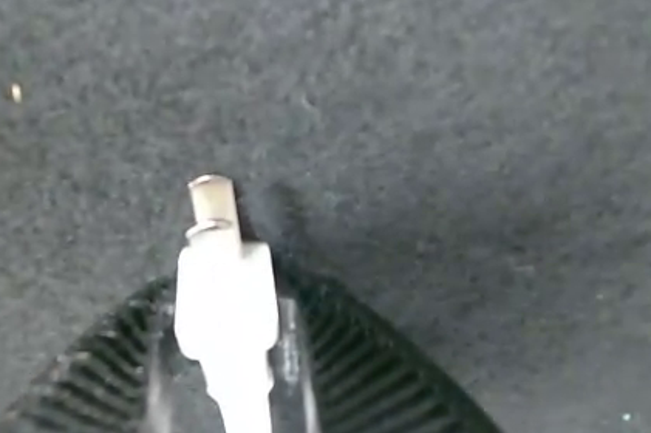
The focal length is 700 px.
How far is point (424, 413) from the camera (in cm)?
9.1
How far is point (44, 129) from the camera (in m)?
0.128
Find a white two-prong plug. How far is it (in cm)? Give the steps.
Position in the image: (221, 320)
Opposite edges: (173, 319), (278, 324)
Apparent size = sqrt((278 - 173)^2 + (324 - 319)^2) = 105 px
Real size: about 1.8 cm
Depth = focal length * real size / apparent size = 700 * 1.8 / 105 = 12.0 cm
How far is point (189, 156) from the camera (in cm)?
13.0
